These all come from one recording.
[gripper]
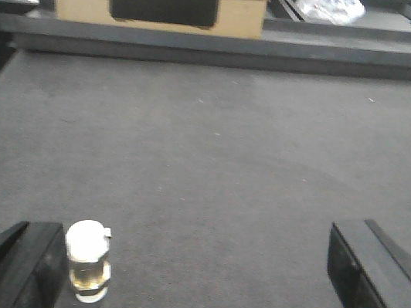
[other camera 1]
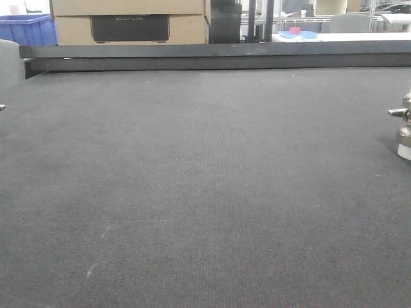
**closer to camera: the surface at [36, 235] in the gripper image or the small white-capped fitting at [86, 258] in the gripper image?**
surface at [36, 235] in the gripper image

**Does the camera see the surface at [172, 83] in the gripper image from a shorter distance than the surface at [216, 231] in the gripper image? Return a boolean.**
false

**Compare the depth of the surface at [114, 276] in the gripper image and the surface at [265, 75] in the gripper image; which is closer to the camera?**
surface at [114, 276] in the gripper image

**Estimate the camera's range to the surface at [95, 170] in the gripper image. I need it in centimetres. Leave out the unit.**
57.4

